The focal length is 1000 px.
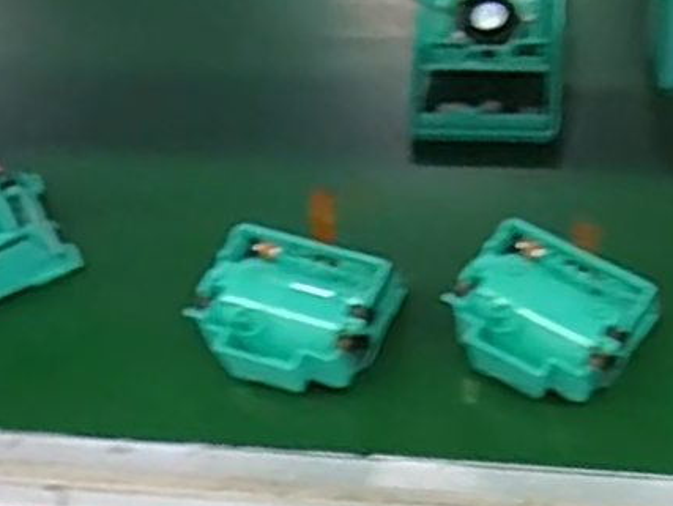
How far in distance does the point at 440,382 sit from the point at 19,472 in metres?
0.189

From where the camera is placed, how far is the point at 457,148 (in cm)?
54.2

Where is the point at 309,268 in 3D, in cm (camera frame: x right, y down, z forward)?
(-1.1, 0.8, 45.8)

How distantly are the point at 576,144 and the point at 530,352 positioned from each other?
0.518ft

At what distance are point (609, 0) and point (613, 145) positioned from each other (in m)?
0.107

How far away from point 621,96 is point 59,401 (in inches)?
13.88

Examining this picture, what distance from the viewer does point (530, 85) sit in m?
0.557

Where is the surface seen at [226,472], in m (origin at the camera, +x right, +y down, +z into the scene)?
(-0.046, 0.093, 0.424)

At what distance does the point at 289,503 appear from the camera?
1.361 feet

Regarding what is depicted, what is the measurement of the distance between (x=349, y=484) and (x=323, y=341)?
2.45 inches

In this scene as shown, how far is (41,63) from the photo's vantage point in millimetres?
726

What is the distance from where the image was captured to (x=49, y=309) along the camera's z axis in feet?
1.820

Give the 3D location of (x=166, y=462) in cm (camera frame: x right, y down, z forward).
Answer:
(-7.3, 9.1, 43.6)

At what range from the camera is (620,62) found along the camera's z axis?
56.2cm

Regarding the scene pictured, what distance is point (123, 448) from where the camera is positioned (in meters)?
0.450

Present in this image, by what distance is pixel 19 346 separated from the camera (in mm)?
560

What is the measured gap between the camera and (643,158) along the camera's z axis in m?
0.524
